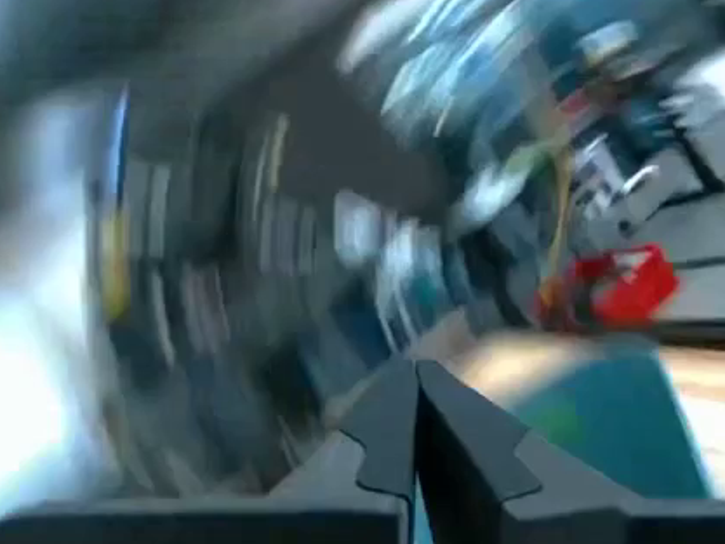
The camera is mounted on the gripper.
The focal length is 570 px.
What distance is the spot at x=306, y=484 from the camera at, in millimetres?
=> 61
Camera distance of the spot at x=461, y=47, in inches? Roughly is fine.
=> 95
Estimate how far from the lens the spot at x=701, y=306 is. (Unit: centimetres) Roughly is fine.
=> 234
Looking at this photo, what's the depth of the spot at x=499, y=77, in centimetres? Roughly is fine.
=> 247
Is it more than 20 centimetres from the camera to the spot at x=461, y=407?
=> no
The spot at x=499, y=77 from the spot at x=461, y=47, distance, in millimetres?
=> 213
